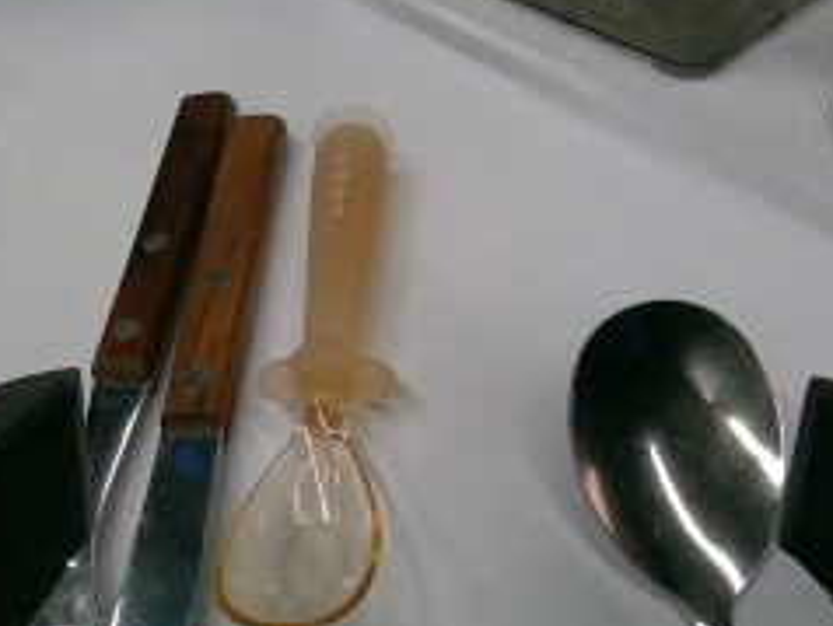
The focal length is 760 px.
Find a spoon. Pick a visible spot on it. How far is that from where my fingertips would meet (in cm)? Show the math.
Where the fingertips would meet: pixel (416, 387), depth ≈ 11.2 cm
Spoon: pixel (302, 547), depth ≈ 13.4 cm
Forward = object depth - fingertip depth = 13.4 - 11.2 = 2.2 cm
Right of the fingertips ≈ -1.8 cm
Down from the fingertips ≈ 2.9 cm
Straight-line distance = √(forward² + right² + down²) = √(2.2² + (-1.8)² + 2.9²) = 4.1 cm
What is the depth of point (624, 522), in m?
0.122
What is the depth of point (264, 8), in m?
0.261
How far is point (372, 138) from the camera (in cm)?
18.8
